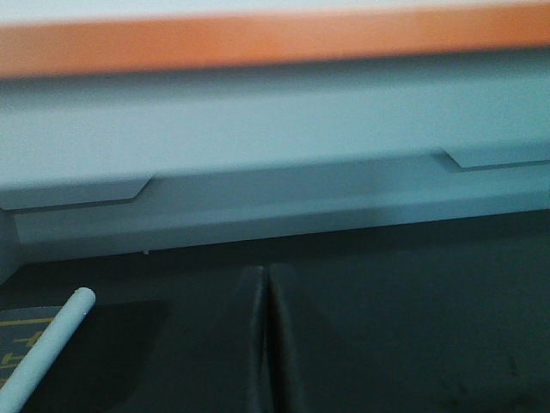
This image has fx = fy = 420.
distance from the white rod @ 48,348 to the spot at pixel 23,33: 44.5 cm.
the spot at pixel 532,290 → the spot at pixel 381,199 length: 36.7 cm.
the spot at pixel 388,296 depth estimate: 67.1 cm.
depth of the spot at pixel 532,290: 65.9 cm.
more distant of the white rod @ 48,348 / the spot at pixel 381,199: The spot at pixel 381,199.
farther from camera (the spot at pixel 446,329 vs the spot at pixel 183,261): The spot at pixel 183,261.
the spot at pixel 23,33 depth from viewpoint: 24.0 cm.
